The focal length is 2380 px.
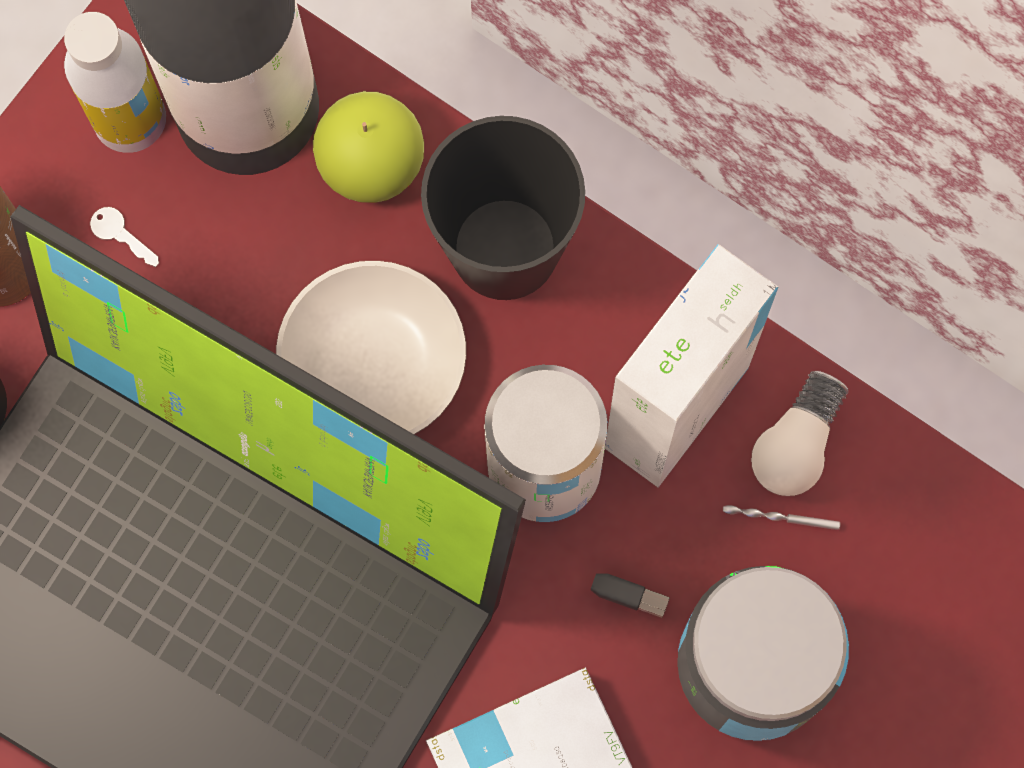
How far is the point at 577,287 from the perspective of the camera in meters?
1.421

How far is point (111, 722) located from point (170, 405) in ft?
0.600

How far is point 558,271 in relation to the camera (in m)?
1.423

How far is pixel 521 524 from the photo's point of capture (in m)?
1.387

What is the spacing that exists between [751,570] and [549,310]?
224 millimetres

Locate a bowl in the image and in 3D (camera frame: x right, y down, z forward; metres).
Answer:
(378, 340), at (-0.079, -0.026, 1.410)

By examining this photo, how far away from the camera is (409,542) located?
1329mm

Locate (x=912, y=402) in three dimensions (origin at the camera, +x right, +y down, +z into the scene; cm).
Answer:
(38.2, 1.8, 226.5)

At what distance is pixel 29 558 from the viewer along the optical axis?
1.372 metres

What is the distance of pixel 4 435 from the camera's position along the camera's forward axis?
4.559 feet

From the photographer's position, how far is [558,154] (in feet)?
4.401

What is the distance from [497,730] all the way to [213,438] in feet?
0.762

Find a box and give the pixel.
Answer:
(688,364)

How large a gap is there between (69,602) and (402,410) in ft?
0.727

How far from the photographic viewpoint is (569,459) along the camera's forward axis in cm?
127.2

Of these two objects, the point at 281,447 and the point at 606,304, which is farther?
the point at 606,304

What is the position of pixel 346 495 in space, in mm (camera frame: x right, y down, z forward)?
(-92, 62, 1318)
